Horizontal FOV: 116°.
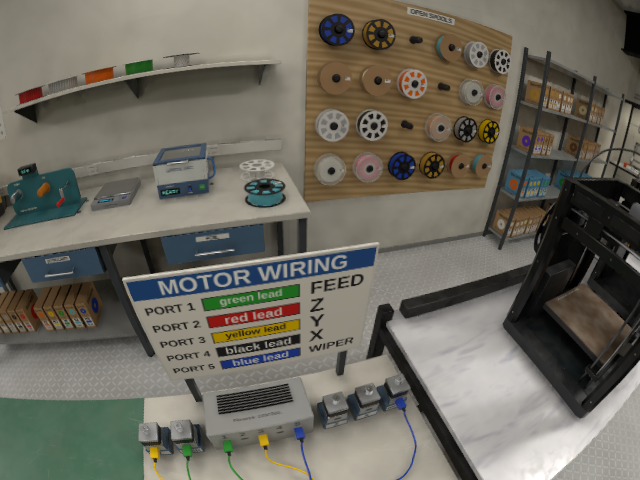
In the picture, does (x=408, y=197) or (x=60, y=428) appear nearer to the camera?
(x=60, y=428)

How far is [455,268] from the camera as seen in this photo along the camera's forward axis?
2492mm

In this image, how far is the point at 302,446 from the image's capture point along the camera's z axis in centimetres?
51.7

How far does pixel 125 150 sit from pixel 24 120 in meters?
0.770

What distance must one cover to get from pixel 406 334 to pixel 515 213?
2660 mm

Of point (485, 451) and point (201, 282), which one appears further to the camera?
point (485, 451)

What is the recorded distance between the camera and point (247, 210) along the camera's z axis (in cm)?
140.4

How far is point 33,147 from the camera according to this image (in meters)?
1.349

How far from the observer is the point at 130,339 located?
1.715 metres

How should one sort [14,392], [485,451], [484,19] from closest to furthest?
[485,451], [14,392], [484,19]

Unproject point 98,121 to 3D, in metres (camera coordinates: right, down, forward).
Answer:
(-1.305, -0.698, 1.454)

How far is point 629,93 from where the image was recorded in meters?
2.644

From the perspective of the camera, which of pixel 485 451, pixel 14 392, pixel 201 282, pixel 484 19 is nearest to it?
pixel 201 282

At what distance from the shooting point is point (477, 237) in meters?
2.935

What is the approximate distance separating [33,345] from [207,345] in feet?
7.030

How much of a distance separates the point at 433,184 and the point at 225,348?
2261 mm

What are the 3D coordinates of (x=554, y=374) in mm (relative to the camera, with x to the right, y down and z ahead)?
(577, 331, 579)

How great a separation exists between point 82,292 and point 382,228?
2.217 m

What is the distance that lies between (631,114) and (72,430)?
5.849 metres

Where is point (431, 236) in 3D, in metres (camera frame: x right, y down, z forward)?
(1.009, -0.032, 2.744)

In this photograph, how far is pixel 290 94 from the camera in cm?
175.4

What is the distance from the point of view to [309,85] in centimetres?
173.9

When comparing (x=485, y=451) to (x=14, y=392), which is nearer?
(x=485, y=451)
